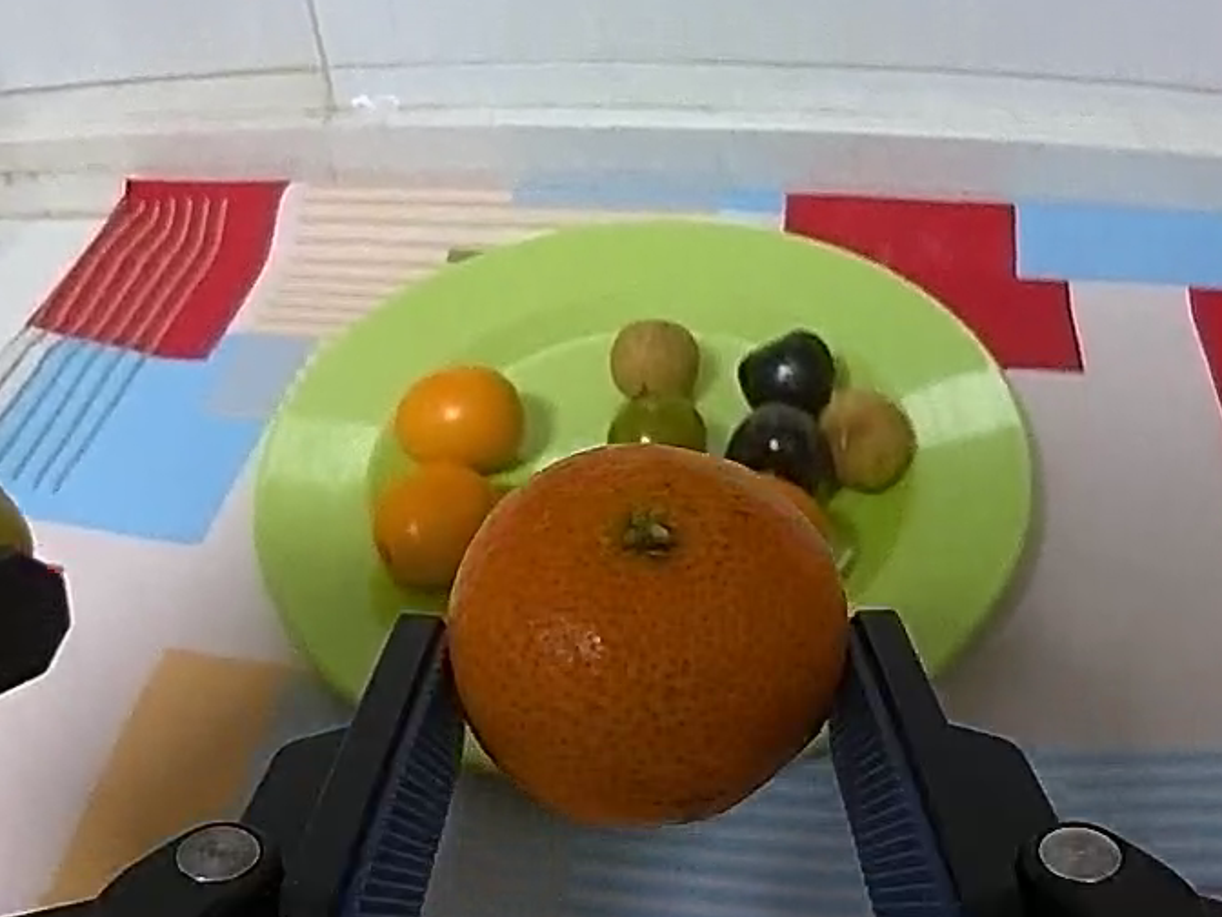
Determine the distance from the larger orange located at (644,612) to the lime-green plate located at (937,546). -> 20.2 cm
Planning a pinch grasp: is the larger orange located at (644,612) narrower than the 2 cm finger gap? True or false? -> False
Of the lime-green plate located at (937,546) and the larger orange located at (644,612), which is a longer way from the camera? -> The lime-green plate
